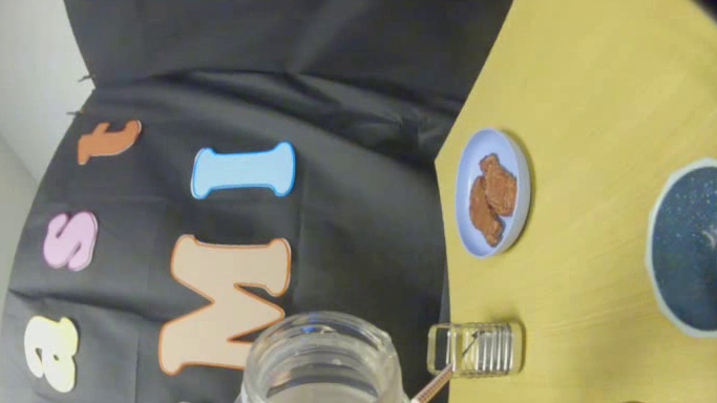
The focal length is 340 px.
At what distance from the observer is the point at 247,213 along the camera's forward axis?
2.750 feet

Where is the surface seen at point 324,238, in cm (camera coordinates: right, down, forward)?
(-7.8, 9.9, 80.1)

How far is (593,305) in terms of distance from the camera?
0.274 metres

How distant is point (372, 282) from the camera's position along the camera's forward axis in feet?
2.460

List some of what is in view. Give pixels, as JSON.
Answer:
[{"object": "bowl-like saucer", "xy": [716, 247]}, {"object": "table", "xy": [620, 73]}, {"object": "small ribbed glass cup", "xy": [477, 347]}]

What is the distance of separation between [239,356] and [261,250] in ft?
0.933

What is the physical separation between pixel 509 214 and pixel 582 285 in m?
0.181

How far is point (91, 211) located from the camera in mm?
869

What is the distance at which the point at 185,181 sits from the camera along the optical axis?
91.7 centimetres

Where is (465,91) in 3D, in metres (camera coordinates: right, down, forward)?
(0.360, -0.441, 1.080)

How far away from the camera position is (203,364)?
1.999ft

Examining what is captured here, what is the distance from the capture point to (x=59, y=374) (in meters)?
0.554

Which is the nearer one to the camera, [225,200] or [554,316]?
[554,316]

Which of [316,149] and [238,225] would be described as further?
[316,149]

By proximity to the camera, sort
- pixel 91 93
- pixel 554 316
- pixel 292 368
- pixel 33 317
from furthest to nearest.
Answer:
pixel 91 93
pixel 33 317
pixel 554 316
pixel 292 368

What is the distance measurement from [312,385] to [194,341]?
71.1cm

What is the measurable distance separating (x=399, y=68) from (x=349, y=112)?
0.245m

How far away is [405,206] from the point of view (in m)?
0.843
